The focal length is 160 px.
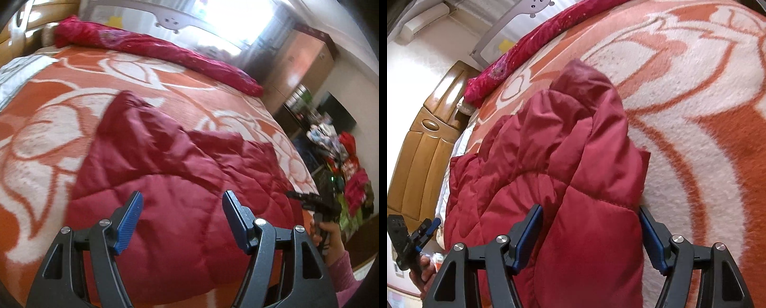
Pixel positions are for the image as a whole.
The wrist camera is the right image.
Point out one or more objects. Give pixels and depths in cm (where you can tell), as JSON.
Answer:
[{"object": "wooden headboard", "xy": [424, 152]}, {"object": "jacket", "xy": [584, 168], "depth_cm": 10.9}]

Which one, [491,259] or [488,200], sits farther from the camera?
[488,200]

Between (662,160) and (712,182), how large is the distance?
0.212 feet

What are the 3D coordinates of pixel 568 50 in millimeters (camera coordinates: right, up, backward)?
(-34, 379, -501)

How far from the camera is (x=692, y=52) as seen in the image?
192 mm

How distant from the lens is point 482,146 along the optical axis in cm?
25.2

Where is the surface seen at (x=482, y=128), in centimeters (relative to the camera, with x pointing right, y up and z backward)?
(-51.1, 14.6, -75.4)

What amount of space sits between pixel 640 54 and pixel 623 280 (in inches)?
14.58

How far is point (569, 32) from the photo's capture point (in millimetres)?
653

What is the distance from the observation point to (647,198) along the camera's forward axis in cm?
15.3

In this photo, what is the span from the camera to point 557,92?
0.162 metres

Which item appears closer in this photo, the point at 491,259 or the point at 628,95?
the point at 491,259

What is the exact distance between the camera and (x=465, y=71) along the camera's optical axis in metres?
1.314

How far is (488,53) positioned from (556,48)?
129.7 centimetres

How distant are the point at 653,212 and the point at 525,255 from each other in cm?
12.8

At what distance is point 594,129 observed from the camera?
125 mm

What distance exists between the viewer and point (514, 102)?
0.580m

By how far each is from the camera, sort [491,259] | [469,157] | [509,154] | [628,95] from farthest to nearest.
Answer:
[469,157]
[628,95]
[509,154]
[491,259]
